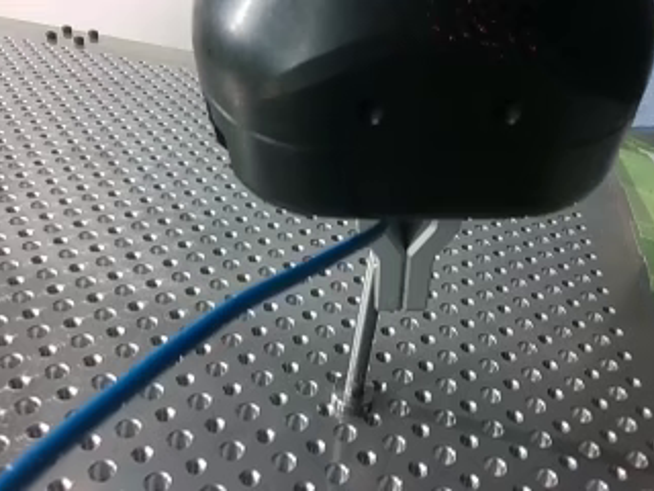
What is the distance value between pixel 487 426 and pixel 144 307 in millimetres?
167

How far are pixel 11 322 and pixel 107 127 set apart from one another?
234 millimetres

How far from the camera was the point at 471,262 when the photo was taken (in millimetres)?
371

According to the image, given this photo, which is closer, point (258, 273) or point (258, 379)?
point (258, 379)

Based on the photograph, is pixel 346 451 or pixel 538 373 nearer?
pixel 346 451

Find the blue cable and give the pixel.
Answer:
(170, 346)

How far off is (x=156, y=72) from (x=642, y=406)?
0.51 m

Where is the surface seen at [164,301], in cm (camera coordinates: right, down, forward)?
(-8.0, 2.8, 31.1)

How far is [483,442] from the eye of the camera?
9.78 inches

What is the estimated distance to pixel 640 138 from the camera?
62.0 cm

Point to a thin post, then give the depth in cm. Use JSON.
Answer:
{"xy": [360, 342], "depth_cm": 24.3}

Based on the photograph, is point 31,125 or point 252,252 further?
point 31,125

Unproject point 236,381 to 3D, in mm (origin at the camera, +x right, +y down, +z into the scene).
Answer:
(-38, 58, 264)

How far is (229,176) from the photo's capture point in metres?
0.43

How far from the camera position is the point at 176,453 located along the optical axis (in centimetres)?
23.0

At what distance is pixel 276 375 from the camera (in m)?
0.27

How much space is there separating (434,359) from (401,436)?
0.175 ft

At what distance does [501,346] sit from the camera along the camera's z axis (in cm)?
30.3

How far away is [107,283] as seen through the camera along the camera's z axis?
1.028ft
